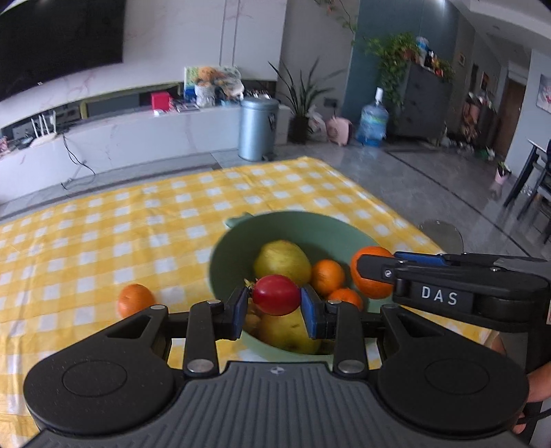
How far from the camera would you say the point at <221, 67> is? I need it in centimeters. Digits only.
158

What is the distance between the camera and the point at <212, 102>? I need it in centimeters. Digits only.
163

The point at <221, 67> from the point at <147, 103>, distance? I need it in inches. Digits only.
23

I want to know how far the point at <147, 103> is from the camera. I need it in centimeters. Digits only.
152

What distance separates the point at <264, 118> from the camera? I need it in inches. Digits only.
59

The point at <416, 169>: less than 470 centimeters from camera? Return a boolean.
True

